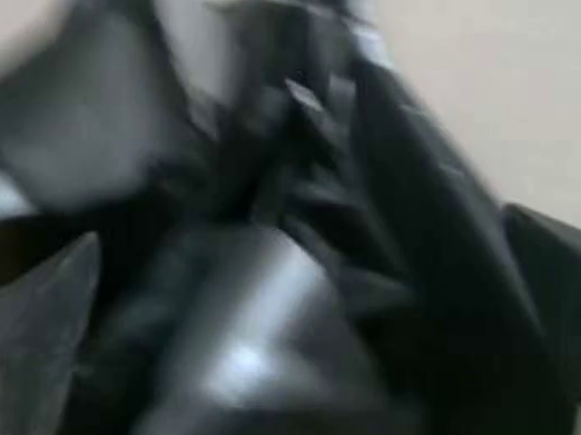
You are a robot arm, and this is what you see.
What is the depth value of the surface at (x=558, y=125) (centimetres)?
roughly 25.1 centimeters
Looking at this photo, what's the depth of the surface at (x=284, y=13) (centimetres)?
roughly 27.6 centimeters
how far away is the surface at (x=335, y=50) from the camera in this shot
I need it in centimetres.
roughly 27.7 centimeters
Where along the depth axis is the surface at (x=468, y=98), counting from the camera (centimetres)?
roughly 26.8 centimeters
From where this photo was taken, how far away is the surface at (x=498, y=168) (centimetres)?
roughly 26.5 centimeters
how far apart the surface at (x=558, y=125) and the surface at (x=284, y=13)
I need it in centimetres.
roughly 13.5 centimeters
